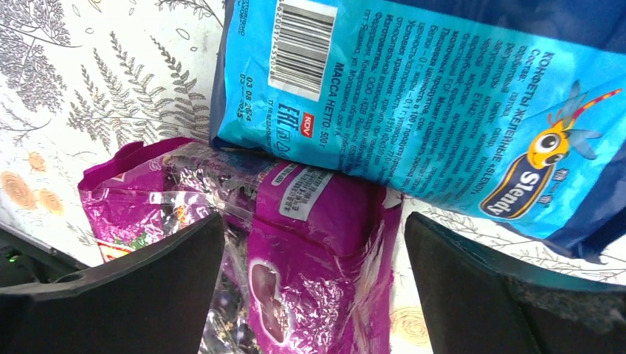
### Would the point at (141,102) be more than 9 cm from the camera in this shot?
yes

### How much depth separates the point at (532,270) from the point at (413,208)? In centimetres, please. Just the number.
8.8

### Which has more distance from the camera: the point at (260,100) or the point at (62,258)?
point at (62,258)

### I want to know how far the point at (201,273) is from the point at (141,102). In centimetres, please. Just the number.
13.4

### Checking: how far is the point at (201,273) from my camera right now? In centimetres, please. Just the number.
11.9

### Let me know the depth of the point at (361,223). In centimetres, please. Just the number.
12.7

